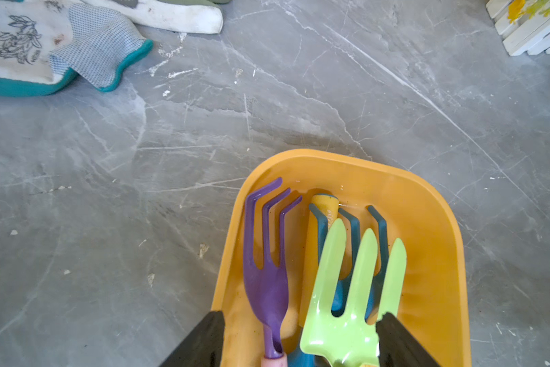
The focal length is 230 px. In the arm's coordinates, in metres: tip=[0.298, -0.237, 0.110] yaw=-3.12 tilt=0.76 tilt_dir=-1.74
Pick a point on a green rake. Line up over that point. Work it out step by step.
Green rake: pixel (343, 333)
Where the gripper would land: (278, 299)
Error right in the picture ≈ 0.047 m
Error up in the picture ≈ -0.021 m
Picture right, in the arm's axes = (cos(yaw), sin(yaw)) = (cos(-3.12), sin(-3.12)) = (-1.000, -0.022)
Picture up, in the arm's axes = (-sin(yaw), cos(yaw)) = (0.022, -1.000)
Move = error right × picture right + error up × picture up = 0.047 × (-1.000, -0.022) + (-0.021) × (0.022, -1.000) = (-0.047, 0.020) m
New position = tip + move = (0.298, -0.237) + (-0.047, 0.020) = (0.251, -0.217) m
Length of the move = √((-0.047)² + 0.020²) = 0.051 m
Lined up already (within 0.02 m)? 0.051 ≥ 0.02, so no
